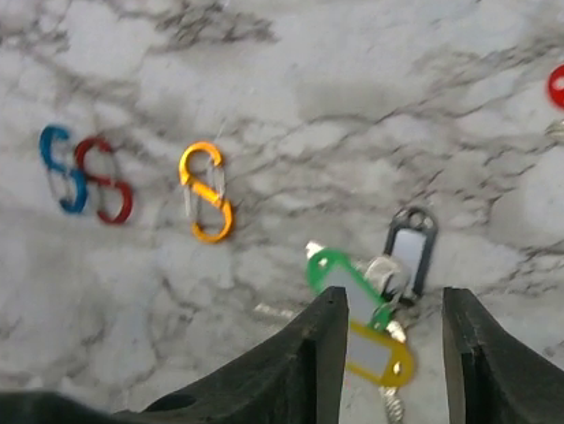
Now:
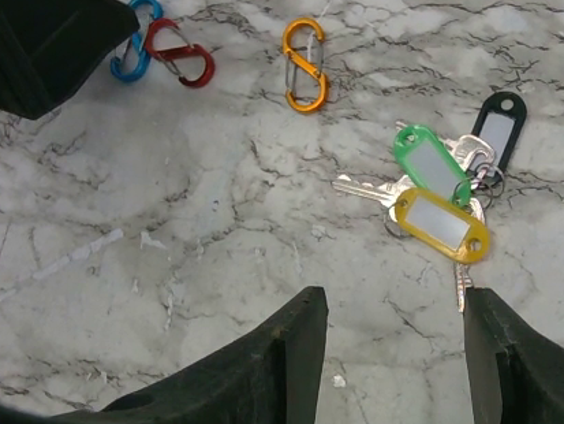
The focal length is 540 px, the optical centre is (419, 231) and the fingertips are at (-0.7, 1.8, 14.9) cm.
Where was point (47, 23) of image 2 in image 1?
out of view
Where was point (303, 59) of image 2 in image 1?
[205, 185]
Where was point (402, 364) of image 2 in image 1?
out of view
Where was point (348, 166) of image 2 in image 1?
[265, 294]
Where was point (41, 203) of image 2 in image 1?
out of view
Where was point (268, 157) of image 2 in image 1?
[182, 291]
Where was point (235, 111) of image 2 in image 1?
[142, 244]
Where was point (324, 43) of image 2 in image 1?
[224, 165]
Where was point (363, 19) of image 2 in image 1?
[262, 137]
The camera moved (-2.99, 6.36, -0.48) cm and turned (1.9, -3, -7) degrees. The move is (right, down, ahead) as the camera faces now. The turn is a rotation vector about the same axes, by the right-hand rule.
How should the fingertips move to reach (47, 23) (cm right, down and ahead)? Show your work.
Match in image 1: out of view, so can't triangulate
Depth by eye ≈ 23.5 cm
Right of the camera ≈ -16.5 cm
Down from the camera ≈ -9.1 cm
Offset = (right, down, depth) - fingertips = (-16.5, -9.1, 23.5) - (-0.7, 1.8, 14.9) = (-15.8, -10.9, 8.6) cm
Between the fingers? no
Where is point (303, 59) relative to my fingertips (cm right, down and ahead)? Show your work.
Match in image 1: (205, 185)
Lens distortion: small
Corrected for the turn = (205, 185) rotated by (-1.9, 3, 7) degrees = (244, 180)
Disparity in y = 180 - 59 = 121 px
Pixels from centre = 180 - 231 = -51 px
Depth = (focal length × move down - pixels from centre × move ahead) / disparity = (540 × 6.36 - (-51) × (-0.48)) / 121 = (3434.4 - 24.48) / 121 = 3409.92 / 121 = 28.2 cm
Right of the camera = (x - centre x) × depth / focal length = (303 - 419) × 28.2 / 540 = -6.1 cm
Down from the camera = (y - centre y) × depth / focal length = (59 - 231) × 28.2 / 540 = -9.0 cm
Offset = (right, down, depth) - fingertips = (-6.1, -9.0, 28.2) - (-0.7, 1.8, 14.9) = (-5.4, -10.8, 13.3) cm
Between the fingers? no
